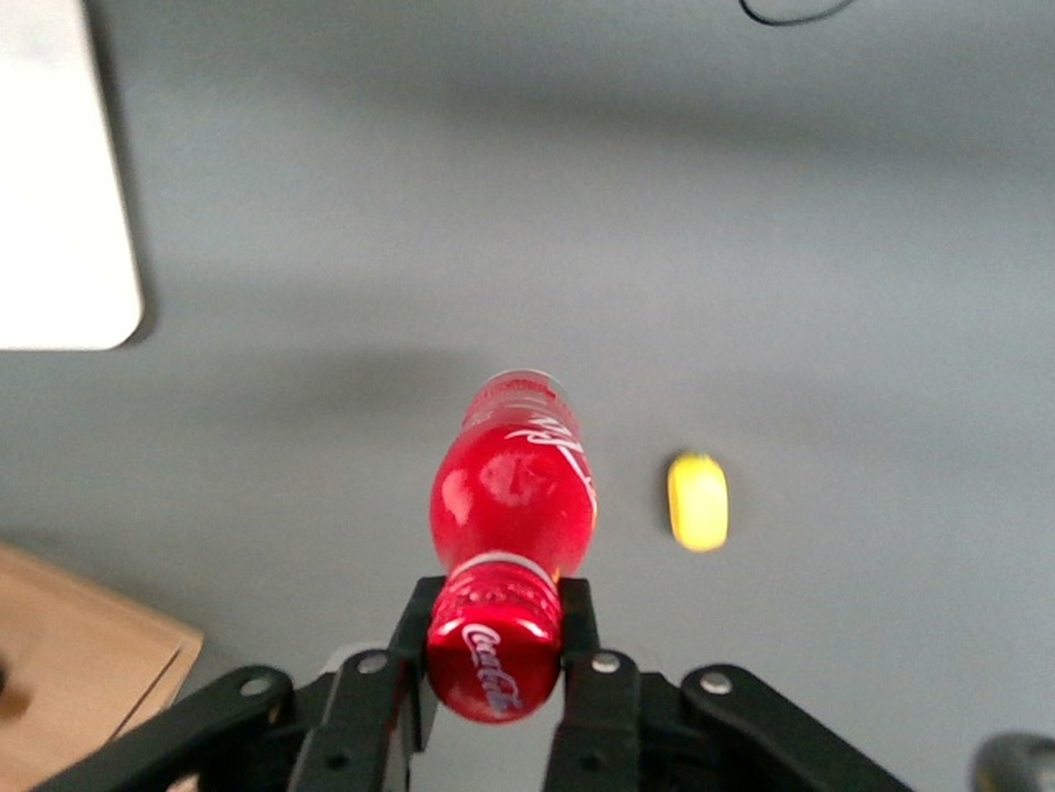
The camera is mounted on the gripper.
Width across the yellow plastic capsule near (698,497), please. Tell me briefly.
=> Something like 1.8 inches.
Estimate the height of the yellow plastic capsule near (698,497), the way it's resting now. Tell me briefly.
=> Its top is 1.8 inches up.
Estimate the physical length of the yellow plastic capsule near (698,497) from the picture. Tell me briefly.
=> 3.2 inches end to end.
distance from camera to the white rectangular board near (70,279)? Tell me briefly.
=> It's 18.9 inches away.
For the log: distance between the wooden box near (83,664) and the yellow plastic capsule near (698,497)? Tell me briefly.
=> Looks like 20.3 inches.
